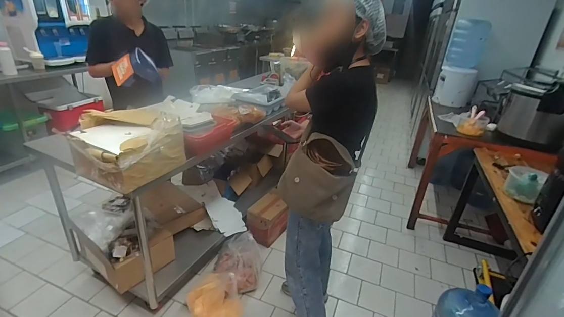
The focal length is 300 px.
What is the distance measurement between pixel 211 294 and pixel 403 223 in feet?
5.023

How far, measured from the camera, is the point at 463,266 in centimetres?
197.6

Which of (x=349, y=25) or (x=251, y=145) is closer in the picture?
(x=349, y=25)

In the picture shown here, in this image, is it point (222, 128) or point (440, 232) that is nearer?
point (222, 128)

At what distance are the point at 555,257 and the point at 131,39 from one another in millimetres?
2121

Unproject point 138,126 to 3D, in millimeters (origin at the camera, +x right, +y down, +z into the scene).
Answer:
(-569, -126, 1190)

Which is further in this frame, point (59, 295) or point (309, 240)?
point (59, 295)

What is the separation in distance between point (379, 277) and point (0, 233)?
2.429 m

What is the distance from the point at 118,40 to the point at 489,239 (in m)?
2.753

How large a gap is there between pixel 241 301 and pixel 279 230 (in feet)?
1.941

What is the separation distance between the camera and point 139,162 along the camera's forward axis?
1.063 metres

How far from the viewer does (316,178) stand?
1.054 m

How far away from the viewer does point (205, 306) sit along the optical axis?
1.460 m

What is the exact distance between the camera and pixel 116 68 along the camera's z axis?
5.282 ft

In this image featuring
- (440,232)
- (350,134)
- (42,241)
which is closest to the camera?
(350,134)

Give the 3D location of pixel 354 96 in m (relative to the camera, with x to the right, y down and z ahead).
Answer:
(0.264, -0.227, 1.088)

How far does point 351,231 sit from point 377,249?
9.30 inches

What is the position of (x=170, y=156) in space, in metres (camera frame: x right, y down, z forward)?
(-0.450, -0.009, 1.203)

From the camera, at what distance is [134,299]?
1552 millimetres

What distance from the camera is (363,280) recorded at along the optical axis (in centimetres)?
182.5

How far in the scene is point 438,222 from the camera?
7.258ft

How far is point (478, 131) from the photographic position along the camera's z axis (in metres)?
2.117

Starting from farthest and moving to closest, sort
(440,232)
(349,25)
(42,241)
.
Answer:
(440,232) > (42,241) > (349,25)
